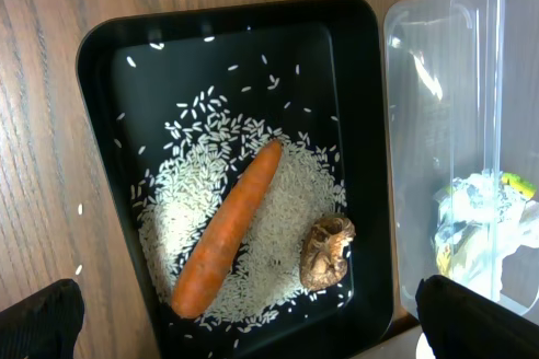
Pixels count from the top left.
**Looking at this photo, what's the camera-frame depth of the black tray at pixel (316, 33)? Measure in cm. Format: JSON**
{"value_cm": 25.8}

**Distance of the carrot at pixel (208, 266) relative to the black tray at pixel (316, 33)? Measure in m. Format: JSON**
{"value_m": 0.180}

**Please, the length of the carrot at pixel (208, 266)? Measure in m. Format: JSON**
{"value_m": 0.134}

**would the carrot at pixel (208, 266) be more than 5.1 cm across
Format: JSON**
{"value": false}

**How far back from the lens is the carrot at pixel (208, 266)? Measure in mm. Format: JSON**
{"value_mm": 231}

